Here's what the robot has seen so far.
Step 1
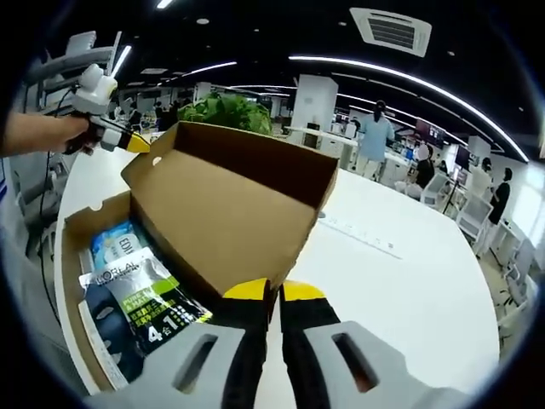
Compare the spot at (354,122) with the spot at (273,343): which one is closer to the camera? The spot at (273,343)
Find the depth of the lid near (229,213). ~19.4 cm
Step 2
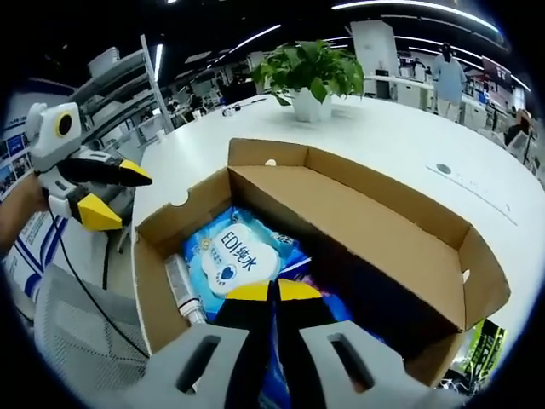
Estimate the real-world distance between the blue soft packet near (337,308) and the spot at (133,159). ~108.0 cm
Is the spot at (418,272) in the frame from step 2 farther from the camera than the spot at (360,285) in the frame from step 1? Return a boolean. False
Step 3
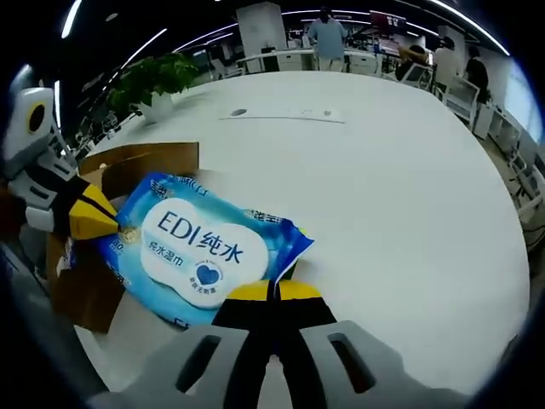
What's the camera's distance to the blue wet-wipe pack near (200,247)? ~13.4 cm
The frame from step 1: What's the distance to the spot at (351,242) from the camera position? ~37.0 cm
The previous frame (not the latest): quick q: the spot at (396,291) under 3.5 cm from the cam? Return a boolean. False
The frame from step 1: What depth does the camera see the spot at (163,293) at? ~14.4 cm
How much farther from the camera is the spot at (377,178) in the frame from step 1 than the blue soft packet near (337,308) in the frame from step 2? 242.2 cm
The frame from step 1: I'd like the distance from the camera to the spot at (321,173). ~19.0 cm
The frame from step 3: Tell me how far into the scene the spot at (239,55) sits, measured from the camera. ~403.4 cm
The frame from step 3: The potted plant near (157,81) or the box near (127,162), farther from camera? The potted plant
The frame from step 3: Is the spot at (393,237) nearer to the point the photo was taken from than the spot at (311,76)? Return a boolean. True
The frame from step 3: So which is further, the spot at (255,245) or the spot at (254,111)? The spot at (254,111)
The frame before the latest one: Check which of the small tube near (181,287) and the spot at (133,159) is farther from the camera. The spot at (133,159)
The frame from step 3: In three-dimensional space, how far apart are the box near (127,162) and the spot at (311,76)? ~71.5 cm
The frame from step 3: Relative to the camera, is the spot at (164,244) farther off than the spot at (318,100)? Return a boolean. False
